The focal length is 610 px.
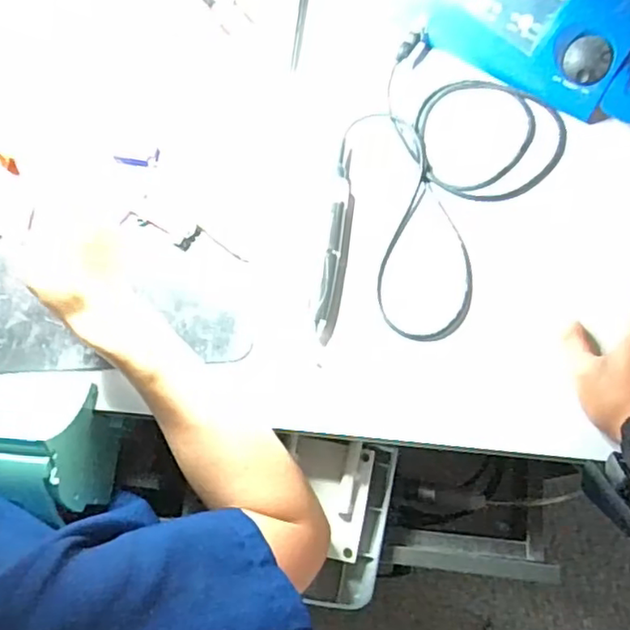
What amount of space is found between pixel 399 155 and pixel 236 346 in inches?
9.47

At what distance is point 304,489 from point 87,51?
19.08 inches

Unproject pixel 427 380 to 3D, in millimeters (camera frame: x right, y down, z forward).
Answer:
(97, 57, 533)

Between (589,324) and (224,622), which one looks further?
(589,324)

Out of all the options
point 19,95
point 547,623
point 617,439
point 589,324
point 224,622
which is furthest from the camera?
point 547,623

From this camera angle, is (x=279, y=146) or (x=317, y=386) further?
(x=279, y=146)

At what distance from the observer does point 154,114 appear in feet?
2.049

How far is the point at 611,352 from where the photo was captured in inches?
19.34

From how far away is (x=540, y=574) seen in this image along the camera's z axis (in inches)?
21.66

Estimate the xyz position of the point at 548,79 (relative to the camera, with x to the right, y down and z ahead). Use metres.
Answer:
(0.224, -0.225, 0.590)

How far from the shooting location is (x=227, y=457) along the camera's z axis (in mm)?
459

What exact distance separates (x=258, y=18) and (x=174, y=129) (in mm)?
165

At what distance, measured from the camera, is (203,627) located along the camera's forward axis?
0.332 meters

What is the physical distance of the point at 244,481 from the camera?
456 millimetres

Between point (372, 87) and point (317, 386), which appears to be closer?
point (317, 386)

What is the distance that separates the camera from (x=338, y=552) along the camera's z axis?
0.551 m

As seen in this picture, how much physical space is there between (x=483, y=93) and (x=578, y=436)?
0.349 meters

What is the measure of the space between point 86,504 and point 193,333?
177mm

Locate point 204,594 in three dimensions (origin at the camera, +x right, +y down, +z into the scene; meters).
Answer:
(-0.063, 0.161, 0.352)

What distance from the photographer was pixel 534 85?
0.602m

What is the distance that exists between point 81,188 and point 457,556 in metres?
0.498

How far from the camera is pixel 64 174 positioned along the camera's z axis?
0.594 metres

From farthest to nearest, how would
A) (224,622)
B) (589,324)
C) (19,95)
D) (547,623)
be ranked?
(547,623) → (19,95) → (589,324) → (224,622)
